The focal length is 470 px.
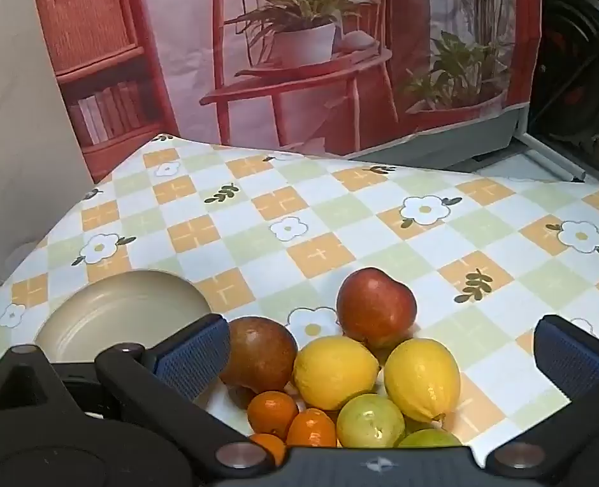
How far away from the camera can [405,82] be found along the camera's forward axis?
1.107 meters

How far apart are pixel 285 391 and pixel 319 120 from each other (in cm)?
82.5

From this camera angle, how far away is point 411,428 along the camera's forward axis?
32.4 cm

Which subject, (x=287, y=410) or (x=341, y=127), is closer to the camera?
(x=287, y=410)

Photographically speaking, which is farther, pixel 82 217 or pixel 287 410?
pixel 82 217

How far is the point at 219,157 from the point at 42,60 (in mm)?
714

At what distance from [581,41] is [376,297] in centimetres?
119.7

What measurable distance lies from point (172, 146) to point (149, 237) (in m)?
0.226

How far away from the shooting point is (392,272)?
1.501 feet

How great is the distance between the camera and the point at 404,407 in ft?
1.014

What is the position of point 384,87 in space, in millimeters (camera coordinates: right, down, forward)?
(200, -378, 1091)

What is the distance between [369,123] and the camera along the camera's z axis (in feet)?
3.721

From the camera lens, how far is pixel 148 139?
941mm

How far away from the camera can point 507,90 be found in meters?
1.236

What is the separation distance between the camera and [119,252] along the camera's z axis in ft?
1.767

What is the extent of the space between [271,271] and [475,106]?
99.6 centimetres

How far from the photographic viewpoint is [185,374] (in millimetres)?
109

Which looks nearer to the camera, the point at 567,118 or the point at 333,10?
the point at 333,10

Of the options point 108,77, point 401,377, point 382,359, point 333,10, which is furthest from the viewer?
point 333,10

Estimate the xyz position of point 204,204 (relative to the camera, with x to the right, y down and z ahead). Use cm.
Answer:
(-12.0, -4.8, 59.1)

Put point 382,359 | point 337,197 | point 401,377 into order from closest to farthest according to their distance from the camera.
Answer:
point 401,377, point 382,359, point 337,197

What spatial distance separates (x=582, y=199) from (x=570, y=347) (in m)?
0.486

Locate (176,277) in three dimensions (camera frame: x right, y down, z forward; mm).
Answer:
(-121, 34, 452)
